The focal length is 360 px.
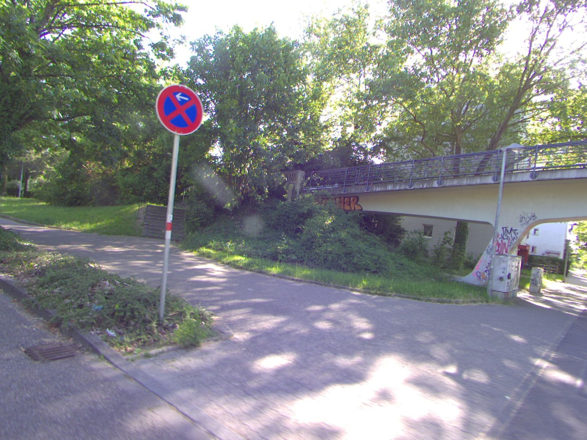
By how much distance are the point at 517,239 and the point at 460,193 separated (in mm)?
2922

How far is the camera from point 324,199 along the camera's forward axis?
2035 cm

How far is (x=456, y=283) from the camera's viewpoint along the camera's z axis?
526 inches

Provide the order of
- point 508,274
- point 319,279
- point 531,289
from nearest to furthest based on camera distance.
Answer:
point 319,279
point 508,274
point 531,289

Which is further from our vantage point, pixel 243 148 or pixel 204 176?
pixel 204 176

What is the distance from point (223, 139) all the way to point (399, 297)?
10.4 meters

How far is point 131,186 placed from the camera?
21767 mm

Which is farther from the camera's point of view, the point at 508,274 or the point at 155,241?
the point at 155,241

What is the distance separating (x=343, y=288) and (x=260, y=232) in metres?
7.40

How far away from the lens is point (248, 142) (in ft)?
49.9

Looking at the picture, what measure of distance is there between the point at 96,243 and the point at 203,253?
3659 millimetres

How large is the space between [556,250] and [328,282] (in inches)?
2384

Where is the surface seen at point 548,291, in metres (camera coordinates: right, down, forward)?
(12.45, 3.36, 17.56)

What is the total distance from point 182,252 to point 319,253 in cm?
490

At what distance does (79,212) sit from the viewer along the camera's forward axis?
853 inches

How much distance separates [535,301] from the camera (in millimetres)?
12643

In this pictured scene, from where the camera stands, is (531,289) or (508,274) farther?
(531,289)

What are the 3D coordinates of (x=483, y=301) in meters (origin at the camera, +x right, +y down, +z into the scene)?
(5.44, 2.26, 10.30)

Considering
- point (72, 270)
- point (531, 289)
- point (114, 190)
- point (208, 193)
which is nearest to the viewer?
point (72, 270)

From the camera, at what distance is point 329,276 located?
10077mm

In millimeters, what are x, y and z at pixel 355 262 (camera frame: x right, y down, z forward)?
(2112, 1405, 12301)

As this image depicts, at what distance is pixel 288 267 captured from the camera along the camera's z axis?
1130 cm

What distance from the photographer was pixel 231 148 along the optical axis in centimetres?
1515
